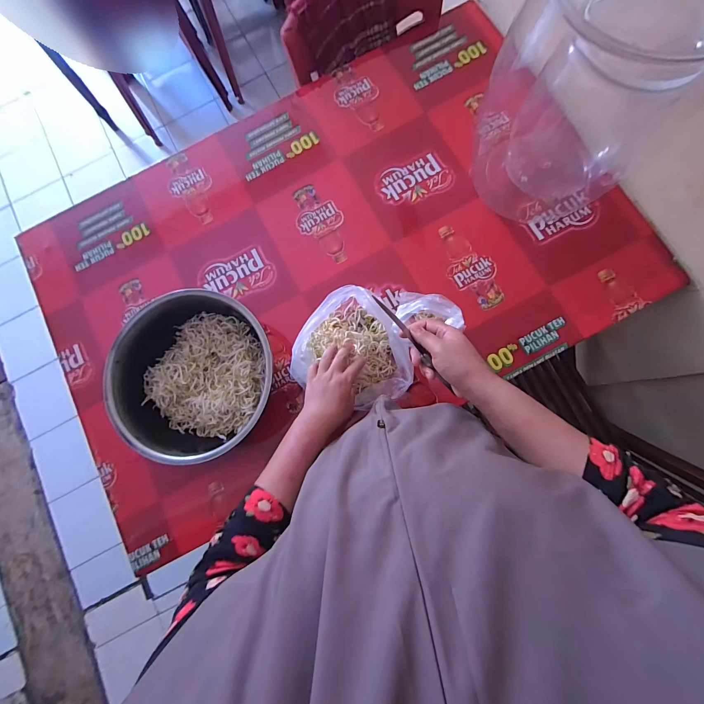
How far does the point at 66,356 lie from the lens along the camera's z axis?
0.674 meters

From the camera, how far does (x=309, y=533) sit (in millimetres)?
247

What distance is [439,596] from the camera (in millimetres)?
176

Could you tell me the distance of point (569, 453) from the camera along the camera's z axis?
332 mm

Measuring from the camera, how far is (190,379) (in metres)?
0.606

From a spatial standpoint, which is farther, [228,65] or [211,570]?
[228,65]

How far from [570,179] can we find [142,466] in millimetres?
1044

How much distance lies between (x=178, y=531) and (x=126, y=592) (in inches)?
41.42

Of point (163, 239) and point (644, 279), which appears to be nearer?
point (644, 279)

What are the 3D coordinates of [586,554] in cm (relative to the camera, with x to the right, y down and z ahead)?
(14.2, 12.2, 19.1)

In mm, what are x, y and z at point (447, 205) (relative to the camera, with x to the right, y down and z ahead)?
(203, -311, 674)

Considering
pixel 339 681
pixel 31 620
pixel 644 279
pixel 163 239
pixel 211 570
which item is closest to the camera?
pixel 339 681

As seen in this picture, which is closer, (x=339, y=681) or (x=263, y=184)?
(x=339, y=681)

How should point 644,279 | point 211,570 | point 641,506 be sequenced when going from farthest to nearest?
1. point 644,279
2. point 211,570
3. point 641,506

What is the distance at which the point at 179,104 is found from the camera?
1.638 meters

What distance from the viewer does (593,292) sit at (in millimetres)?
623

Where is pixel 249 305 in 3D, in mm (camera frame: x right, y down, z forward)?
(-219, -99, 680)

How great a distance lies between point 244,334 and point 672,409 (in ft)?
3.463

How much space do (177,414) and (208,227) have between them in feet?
1.349

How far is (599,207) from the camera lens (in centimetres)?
64.1

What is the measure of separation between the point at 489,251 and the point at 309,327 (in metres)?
0.402

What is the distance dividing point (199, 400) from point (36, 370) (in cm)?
155.1

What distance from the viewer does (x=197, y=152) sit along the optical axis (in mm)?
739
